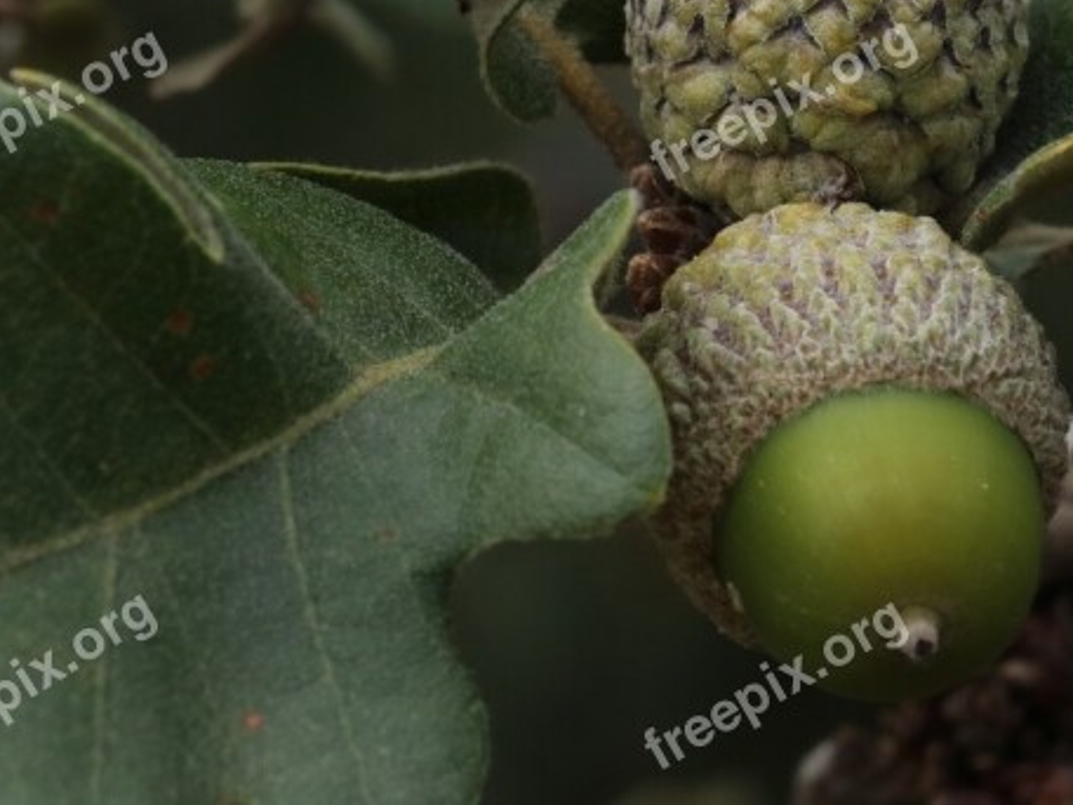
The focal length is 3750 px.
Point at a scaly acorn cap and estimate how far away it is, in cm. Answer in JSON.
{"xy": [831, 347], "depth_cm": 15.0}
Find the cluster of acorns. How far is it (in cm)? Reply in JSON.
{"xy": [820, 293], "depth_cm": 15.2}
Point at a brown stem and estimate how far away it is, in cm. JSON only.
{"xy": [587, 92], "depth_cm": 17.3}
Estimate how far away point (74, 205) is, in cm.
14.3
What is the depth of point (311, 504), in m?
0.145
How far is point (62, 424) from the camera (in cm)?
14.3
